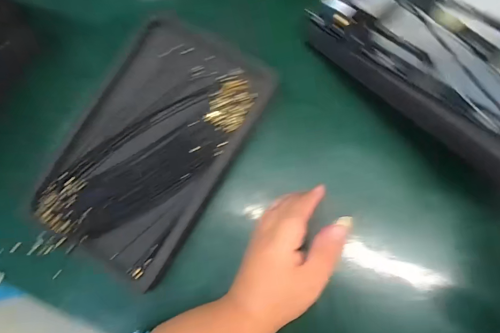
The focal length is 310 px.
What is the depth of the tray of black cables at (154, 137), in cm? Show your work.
Opposite edges: (224, 41), (92, 255)
Actual size ≈ 25.8 cm
Size in pixels = √((224 - 92)² + (255 - 41)²) = 251 px
Distance = focal length · actual size / size in pixels = 310 · 25.8 / 251 = 31.9 cm
